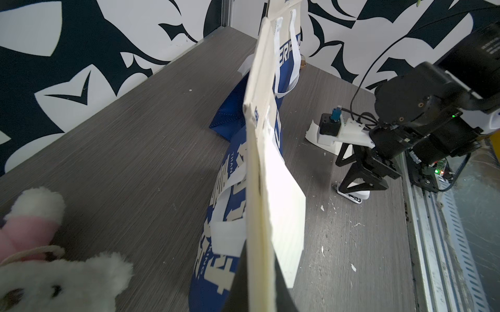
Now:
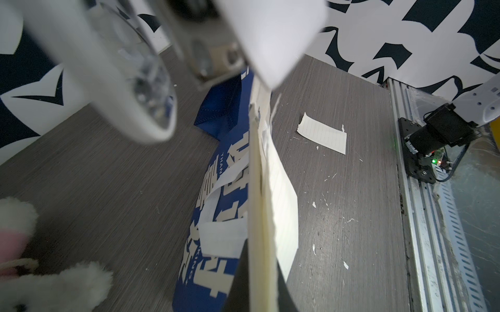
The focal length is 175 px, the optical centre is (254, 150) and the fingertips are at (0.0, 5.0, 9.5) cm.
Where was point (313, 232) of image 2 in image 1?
[322, 234]
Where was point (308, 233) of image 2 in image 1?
[316, 235]
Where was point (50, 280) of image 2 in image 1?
[79, 265]
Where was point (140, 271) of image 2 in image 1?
[158, 263]
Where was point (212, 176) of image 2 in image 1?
[223, 175]
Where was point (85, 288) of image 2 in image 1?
[109, 277]
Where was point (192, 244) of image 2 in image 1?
[204, 241]
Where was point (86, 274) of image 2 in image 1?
[109, 263]
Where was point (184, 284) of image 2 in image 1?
[196, 279]
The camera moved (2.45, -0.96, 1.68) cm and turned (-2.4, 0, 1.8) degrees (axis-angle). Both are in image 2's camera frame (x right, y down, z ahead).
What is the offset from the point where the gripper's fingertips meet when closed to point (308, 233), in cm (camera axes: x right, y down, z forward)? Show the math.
Same point in image 1: (316, 235)
Lens distortion: small
Without the rotation = (316, 235) rotated by (2.4, 0, -1.8) degrees = (317, 224)
Disparity in x = 317 - 308 = 9 px, too small to triangulate
Depth ≈ 32.0 cm
Right of the camera ≈ 9.8 cm
Down from the camera ≈ 14.4 cm
Offset = (right, down, depth) - fingertips = (9.8, 14.4, 32.0) - (0.0, 5.0, 9.5) = (9.8, 9.4, 22.5) cm
Is that point where the fingertips would close? no
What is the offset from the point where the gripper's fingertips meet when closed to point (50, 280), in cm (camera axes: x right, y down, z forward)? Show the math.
Same point in image 1: (79, 265)
Lens distortion: small
Without the rotation = (79, 265) rotated by (2.4, 0, -1.8) degrees = (87, 260)
Disparity in x = 87 - 50 = 37 px
Pixels from centre = 87 - 254 = -167 px
Depth = (focal length × move right - pixels from centre × move ahead) / disparity = (175 × 2.45 - (-167) × 1.68) / 37 = (428.75 - (-280.56)) / 37 = 709.31 / 37 = 19.2 cm
Right of the camera ≈ -22.5 cm
Down from the camera ≈ 13.4 cm
Offset = (right, down, depth) - fingertips = (-22.5, 13.4, 19.2) - (0.0, 5.0, 9.5) = (-22.5, 8.4, 9.7) cm
Is that point where the fingertips would close? no
